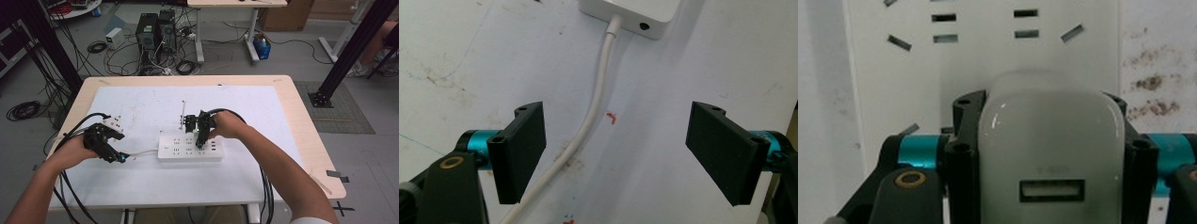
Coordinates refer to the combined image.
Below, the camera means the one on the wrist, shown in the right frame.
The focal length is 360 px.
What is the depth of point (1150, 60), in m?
0.142
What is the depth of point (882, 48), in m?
0.110
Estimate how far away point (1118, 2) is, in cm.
11.0
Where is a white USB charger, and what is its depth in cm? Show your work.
Location: (1050, 187)
Edges: (980, 184), (1122, 184)
Size in pixels = 1122 - 980 = 142 px
Real size ~ 3.1 cm
Depth = focal length * real size / size in pixels = 360 * 3.1 / 142 = 7.9 cm
